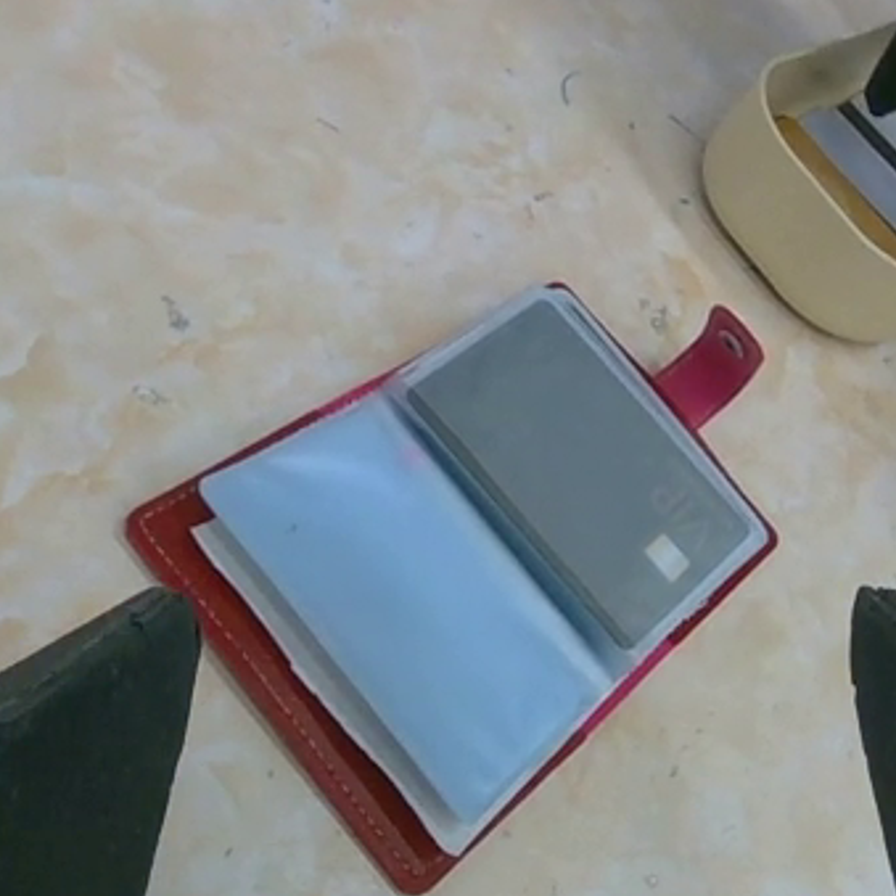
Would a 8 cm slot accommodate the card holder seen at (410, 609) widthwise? No
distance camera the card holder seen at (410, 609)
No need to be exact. The depth is 26 cm.
